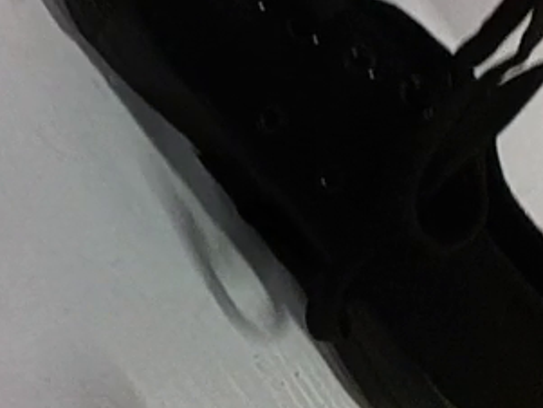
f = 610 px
Operator: What is the depth value of point (x=134, y=372) in inches? Just the number.
Robot: 5.9
Operator: What is the depth value of point (x=183, y=76) in inches? Just the number.
Robot: 6.1
Operator: What is the depth value of point (x=105, y=125) in inches? Just the number.
Robot: 6.7
Operator: What is the depth value of point (x=8, y=166) in inches? Just the number.
Robot: 6.0
Operator: What is the depth value of point (x=392, y=154) in inches? Just the number.
Robot: 5.7
Operator: What is the depth value of point (x=128, y=150) in inches? Just the number.
Robot: 6.7
Operator: Point (x=18, y=8) — depth in inches? Just the number.
Robot: 6.7
Operator: Tell me how far it is between point (x=392, y=154) and point (x=134, y=372). Answer in inches. Just the number.
Robot: 3.3
